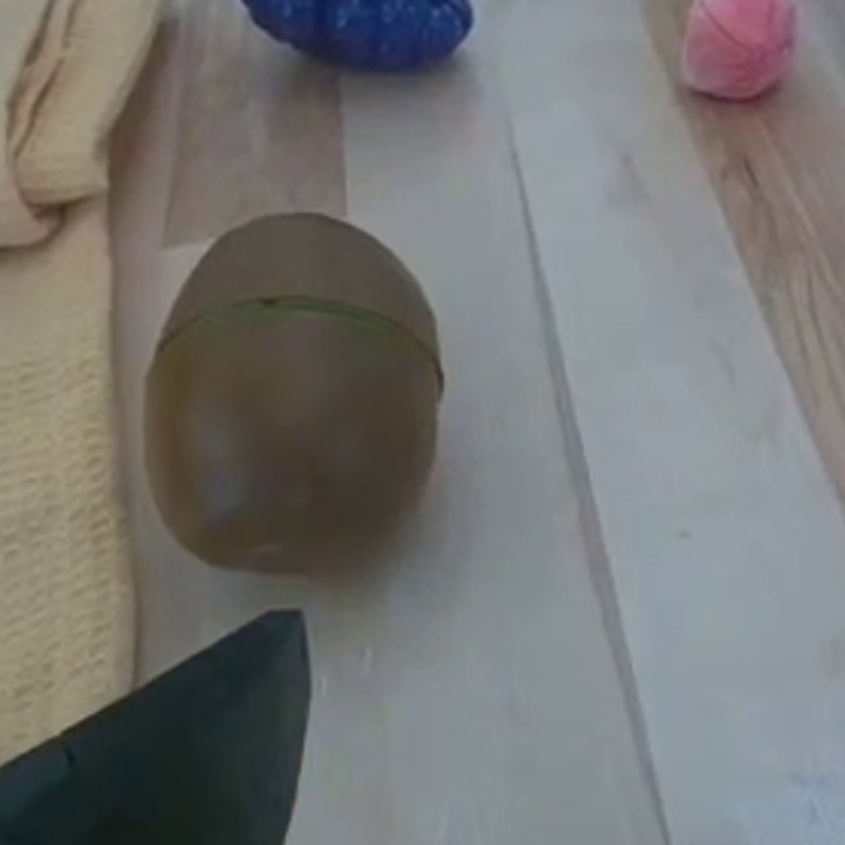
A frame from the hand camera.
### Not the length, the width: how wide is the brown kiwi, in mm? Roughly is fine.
49

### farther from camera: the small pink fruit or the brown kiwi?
small pink fruit

